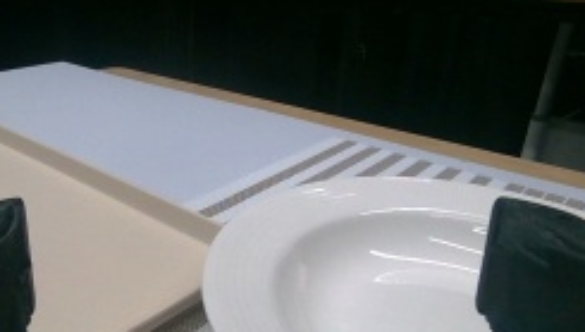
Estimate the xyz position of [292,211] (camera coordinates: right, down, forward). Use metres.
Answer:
(-0.001, 0.024, 0.272)

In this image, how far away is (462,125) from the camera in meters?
1.906

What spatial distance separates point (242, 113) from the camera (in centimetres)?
55.9

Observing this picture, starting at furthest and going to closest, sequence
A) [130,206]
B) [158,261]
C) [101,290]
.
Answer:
1. [130,206]
2. [158,261]
3. [101,290]

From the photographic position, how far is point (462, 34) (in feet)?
5.978

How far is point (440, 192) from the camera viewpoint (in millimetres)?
308

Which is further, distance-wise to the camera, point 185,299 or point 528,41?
point 528,41

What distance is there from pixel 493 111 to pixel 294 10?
0.732 meters

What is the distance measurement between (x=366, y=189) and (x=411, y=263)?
0.165 feet

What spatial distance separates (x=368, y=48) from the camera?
1.843m

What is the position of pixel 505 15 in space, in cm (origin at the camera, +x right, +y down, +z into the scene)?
(42.8, -30.8, 116.3)

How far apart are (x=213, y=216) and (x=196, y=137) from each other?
16.0 cm

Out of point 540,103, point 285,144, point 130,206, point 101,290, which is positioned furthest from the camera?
point 540,103

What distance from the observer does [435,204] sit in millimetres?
301

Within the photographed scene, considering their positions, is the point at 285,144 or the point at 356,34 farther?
the point at 356,34

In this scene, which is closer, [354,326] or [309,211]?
[354,326]

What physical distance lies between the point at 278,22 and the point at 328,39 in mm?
180

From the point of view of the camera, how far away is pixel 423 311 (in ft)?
0.788

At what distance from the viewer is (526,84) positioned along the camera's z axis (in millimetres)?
1765

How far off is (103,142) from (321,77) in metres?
1.464

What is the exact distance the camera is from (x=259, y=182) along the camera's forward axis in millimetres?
383

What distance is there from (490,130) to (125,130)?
1.604m

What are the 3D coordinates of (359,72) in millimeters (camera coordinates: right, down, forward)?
(222, -321, 1873)
